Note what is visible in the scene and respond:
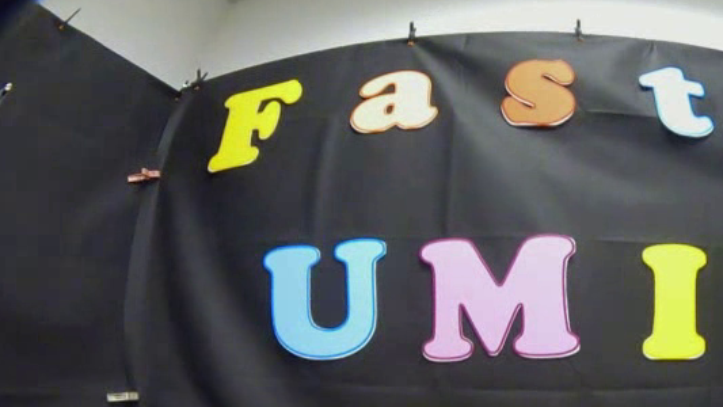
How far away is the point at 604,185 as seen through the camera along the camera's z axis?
0.964 meters

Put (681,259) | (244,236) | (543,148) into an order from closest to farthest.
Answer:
(681,259) → (543,148) → (244,236)

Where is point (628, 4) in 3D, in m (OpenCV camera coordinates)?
(0.809, -0.898, 1.233)

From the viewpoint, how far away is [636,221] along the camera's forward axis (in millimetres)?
899

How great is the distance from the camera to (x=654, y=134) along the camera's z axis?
970 mm

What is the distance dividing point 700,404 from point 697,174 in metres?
0.687

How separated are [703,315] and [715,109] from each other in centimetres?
70.3

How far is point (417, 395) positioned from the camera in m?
0.944

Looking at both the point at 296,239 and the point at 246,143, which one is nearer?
the point at 296,239

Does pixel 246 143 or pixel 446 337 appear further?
pixel 246 143

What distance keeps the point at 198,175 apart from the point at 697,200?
57.38 inches

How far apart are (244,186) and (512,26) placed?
3.277ft

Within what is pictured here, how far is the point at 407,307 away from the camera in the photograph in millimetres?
1029

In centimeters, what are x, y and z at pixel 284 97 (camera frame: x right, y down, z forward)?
(-28.5, -41.1, 143.6)

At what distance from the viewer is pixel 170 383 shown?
1.065 m

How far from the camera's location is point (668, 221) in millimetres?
869

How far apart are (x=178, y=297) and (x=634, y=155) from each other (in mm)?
1321

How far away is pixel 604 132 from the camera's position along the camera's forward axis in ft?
3.350

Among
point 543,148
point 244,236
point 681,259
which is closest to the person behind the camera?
point 681,259

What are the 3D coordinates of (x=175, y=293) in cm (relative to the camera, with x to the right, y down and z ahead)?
(-56.7, 24.1, 119.3)

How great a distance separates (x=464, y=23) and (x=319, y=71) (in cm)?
49.9

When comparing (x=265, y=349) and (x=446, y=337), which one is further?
(x=265, y=349)

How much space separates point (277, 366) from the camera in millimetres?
1088
